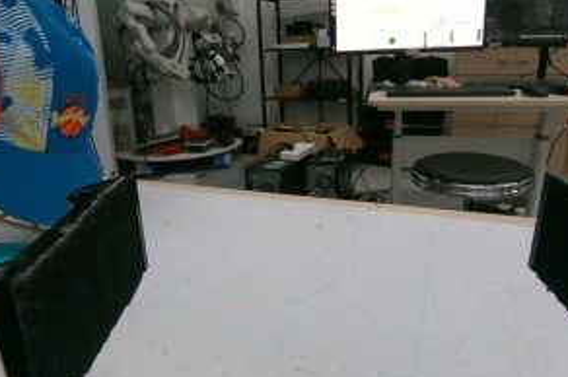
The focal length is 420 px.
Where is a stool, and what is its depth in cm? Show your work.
Location: (473, 173)
Opposite edges: (413, 176), (533, 181)
Span in pixels = √((533 − 413)² + (181 − 176)²) = 120 px
Actual span ≈ 29.8 cm
Depth = focal length × actual span ÷ span in pixels = 420 × 29.8 ÷ 120 = 104.3 cm
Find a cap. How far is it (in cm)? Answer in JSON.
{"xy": [6, 92], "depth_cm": 34.8}
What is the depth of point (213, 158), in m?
3.051
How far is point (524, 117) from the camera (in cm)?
205.8
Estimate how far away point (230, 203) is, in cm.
52.1
